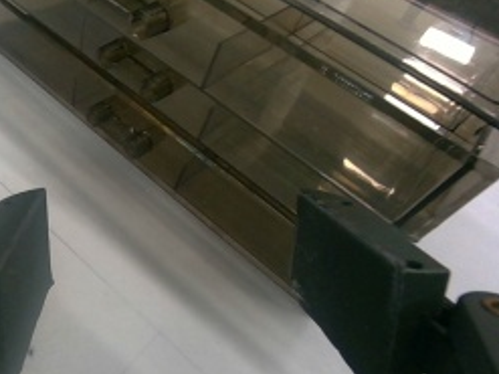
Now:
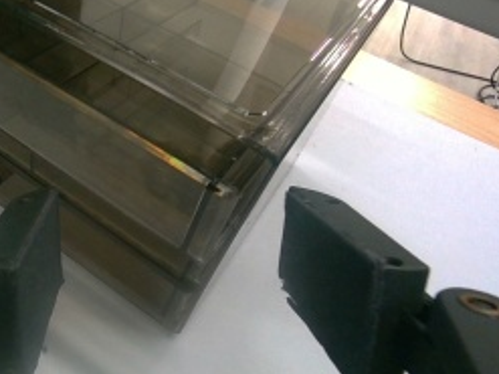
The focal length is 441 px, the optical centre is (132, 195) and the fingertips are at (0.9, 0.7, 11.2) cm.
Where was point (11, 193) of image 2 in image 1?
[160, 162]
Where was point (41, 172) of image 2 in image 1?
[209, 142]
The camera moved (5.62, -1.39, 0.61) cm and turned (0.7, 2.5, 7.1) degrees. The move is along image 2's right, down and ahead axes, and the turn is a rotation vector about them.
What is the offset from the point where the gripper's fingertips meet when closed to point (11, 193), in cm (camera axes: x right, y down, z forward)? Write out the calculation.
Match in image 1: (160, 162)
Lens distortion: small
Without the rotation = (160, 162) rotated by (-0.7, -2.5, -7.1) degrees = (137, 165)
Disparity in x = 137 - 11 = 126 px
Pixels from centre = 137 - 132 = 5 px
Depth = (focal length * move right - pixels from centre * move ahead) / disparity = (441 * 5.62 - 5 * 0.61) / 126 = (2478.42 - 3.05) / 126 = 2475.37 / 126 = 19.6 cm
Right of the camera = (x - centre x) * depth / focal length = (11 - 132) * 19.6 / 441 = -5.4 cm
Down from the camera = (y - centre y) * depth / focal length = (193 - 195) * 19.6 / 441 = -0.1 cm
Offset = (right, down, depth) - fingertips = (-5.4, -0.1, 19.6) - (0.9, 0.7, 11.2) = (-6.3, -0.8, 8.4) cm
Between the fingers? no
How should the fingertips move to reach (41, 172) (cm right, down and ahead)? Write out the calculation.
Match in image 1: (209, 142)
Lens distortion: small
Without the rotation = (209, 142) rotated by (-0.7, -2.5, -7.1) degrees = (183, 140)
Disparity in x = 183 - 41 = 142 px
Pixels from centre = 183 - 132 = 51 px
Depth = (focal length * move right - pixels from centre * move ahead) / disparity = (441 * 5.62 - 51 * 0.61) / 142 = (2478.42 - 31.11) / 142 = 2447.31 / 142 = 17.2 cm
Right of the camera = (x - centre x) * depth / focal length = (41 - 132) * 17.2 / 441 = -3.5 cm
Down from the camera = (y - centre y) * depth / focal length = (172 - 195) * 17.2 / 441 = -0.9 cm
Offset = (right, down, depth) - fingertips = (-3.5, -0.9, 17.2) - (0.9, 0.7, 11.2) = (-4.4, -1.6, 6.0) cm
Between the fingers? no
